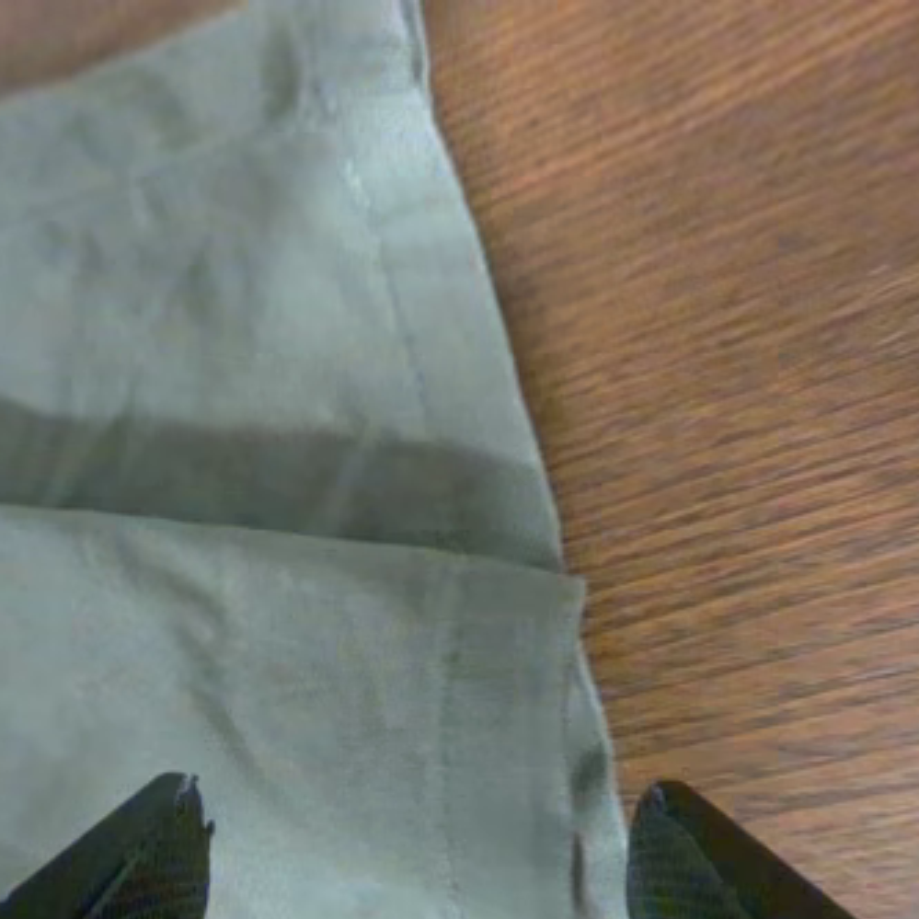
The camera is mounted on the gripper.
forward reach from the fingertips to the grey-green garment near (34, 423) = 10.0 cm.
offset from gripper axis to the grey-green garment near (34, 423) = Left: 7.9 cm, up: 0.8 cm.
